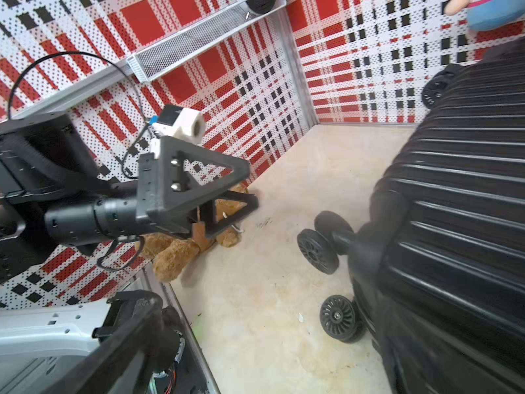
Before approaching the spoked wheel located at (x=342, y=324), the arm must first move 10.4 centimetres right and 19.3 centimetres down.
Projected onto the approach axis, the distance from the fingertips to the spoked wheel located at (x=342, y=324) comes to 13.3 centimetres.
